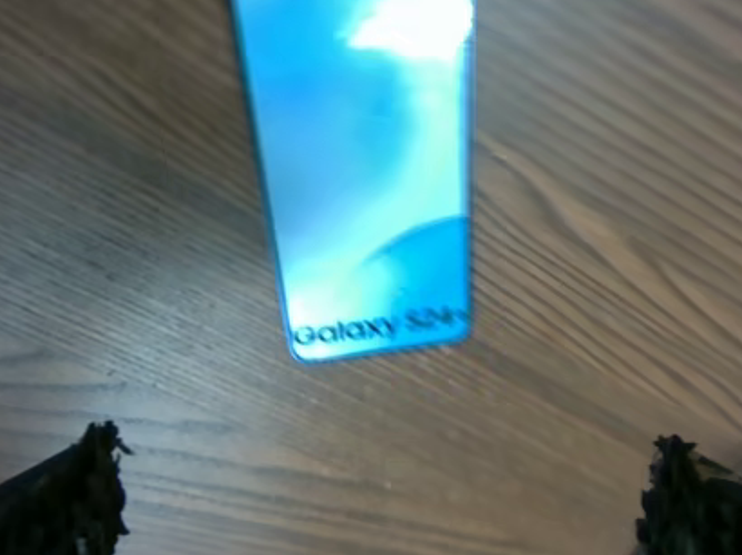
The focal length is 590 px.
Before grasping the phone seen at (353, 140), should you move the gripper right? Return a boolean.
false
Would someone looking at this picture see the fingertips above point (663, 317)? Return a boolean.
false
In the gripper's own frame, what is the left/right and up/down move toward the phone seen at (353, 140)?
left: 0.013 m, up: 0.022 m
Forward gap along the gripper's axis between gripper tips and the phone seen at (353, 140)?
0.133 m
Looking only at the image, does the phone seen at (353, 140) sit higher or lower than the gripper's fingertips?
higher
